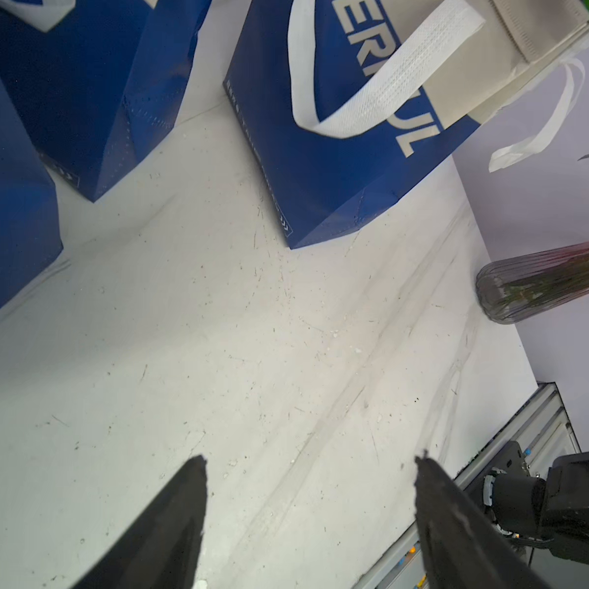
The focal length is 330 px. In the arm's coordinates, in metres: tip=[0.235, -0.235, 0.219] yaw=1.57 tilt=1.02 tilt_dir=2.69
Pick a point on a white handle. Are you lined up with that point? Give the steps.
White handle: at (455, 19)
Spot straight below the gripper: (160, 456)
Error right in the image ≈ 0.080 m
Error up in the image ≈ 0.229 m
Image right, in the arm's axes = (cos(yaw), sin(yaw)) = (cos(1.57), sin(1.57)) = (0.001, 1.000)
Image up, in the arm's axes = (-sin(yaw), cos(yaw)) = (-1.000, 0.001)
Move = error right × image right + error up × image up = 0.080 × (0.001, 1.000) + 0.229 × (-1.000, 0.001) = (-0.229, 0.080) m
Goal = tip + move = (0.235, -0.235) + (-0.229, 0.080) = (0.006, -0.155) m
Length of the move = √((-0.229)² + 0.080²) = 0.243 m
Lined up (within 0.02 m)? 0.243 ≥ 0.02, so no
